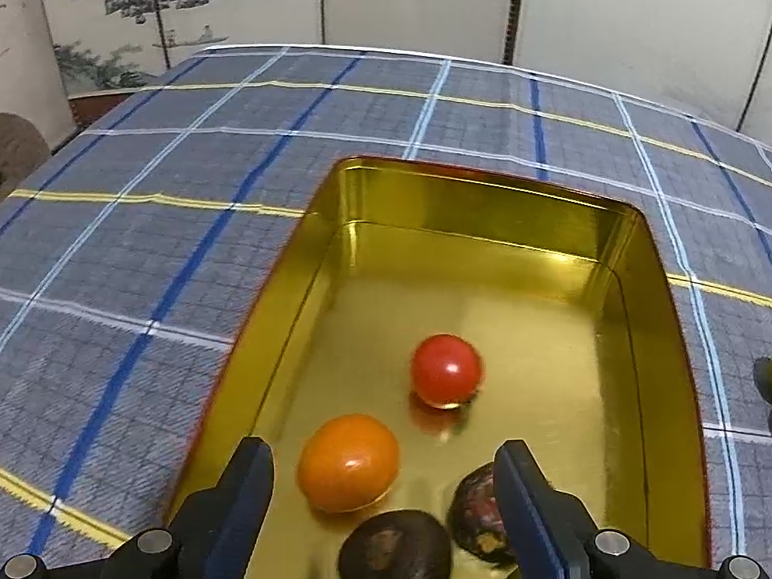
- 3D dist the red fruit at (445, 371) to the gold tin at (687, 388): 10.1 centimeters
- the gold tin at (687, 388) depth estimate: 16.1 centimeters
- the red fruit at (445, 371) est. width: 3.2 centimeters
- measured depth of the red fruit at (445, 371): 19.3 centimeters
